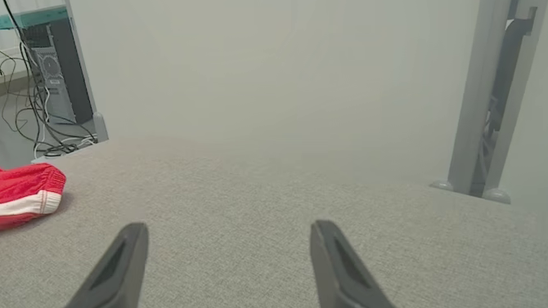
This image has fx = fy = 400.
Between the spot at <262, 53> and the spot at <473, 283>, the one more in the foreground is the spot at <473, 283>.
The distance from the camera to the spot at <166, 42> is 35.2 inches.
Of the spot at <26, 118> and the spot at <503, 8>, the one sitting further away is the spot at <26, 118>.
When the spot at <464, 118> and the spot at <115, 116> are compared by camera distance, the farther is the spot at <115, 116>.
